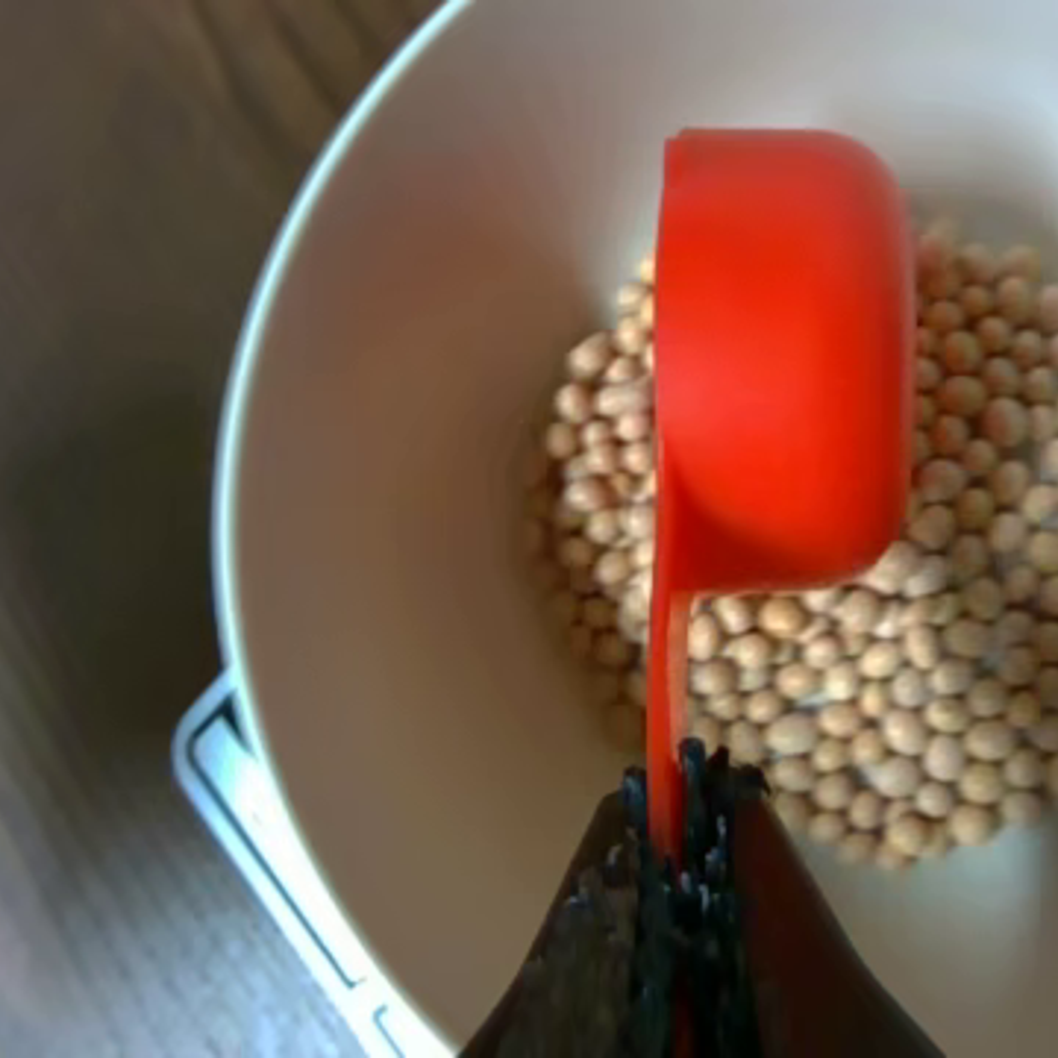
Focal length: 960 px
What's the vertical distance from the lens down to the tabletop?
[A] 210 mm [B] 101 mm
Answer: A
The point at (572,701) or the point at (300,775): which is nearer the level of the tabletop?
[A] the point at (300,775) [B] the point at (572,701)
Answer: B
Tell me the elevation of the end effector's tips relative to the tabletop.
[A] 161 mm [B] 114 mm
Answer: B
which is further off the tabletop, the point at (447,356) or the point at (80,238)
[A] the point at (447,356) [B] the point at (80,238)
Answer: A
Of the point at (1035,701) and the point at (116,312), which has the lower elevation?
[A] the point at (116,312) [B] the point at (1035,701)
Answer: A
